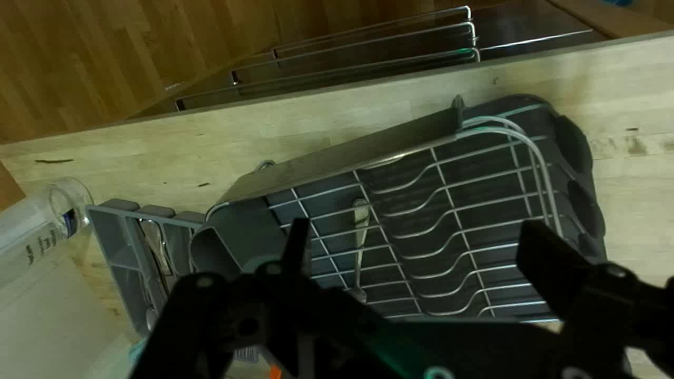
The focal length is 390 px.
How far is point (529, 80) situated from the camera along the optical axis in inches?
14.89

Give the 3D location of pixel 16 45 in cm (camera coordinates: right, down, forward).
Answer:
(-140.9, -63.5, 168.3)

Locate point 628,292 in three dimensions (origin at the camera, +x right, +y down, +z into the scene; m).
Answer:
(0.078, 0.027, 0.104)

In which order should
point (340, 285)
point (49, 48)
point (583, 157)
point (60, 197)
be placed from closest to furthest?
point (583, 157), point (340, 285), point (60, 197), point (49, 48)

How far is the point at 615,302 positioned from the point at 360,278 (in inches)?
17.05

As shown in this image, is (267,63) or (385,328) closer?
(385,328)

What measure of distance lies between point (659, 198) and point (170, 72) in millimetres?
1591

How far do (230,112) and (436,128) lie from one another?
269 mm

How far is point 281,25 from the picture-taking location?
132.2cm

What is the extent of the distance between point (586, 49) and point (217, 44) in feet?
4.357

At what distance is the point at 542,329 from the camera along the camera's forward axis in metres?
0.094

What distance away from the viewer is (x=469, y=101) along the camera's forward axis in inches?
15.79

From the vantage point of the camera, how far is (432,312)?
0.513 metres

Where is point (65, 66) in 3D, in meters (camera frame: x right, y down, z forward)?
(-1.188, -0.542, 1.670)

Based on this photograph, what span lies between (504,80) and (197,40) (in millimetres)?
1335

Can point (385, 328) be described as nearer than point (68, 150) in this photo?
Yes

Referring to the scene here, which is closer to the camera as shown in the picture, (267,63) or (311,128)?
(311,128)

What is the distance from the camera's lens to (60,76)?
5.609ft

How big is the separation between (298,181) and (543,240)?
0.877 ft

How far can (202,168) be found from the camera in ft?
1.792

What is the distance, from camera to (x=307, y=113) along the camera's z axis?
18.05 inches

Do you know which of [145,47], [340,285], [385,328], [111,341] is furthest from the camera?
[145,47]

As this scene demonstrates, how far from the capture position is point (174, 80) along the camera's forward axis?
5.098 ft
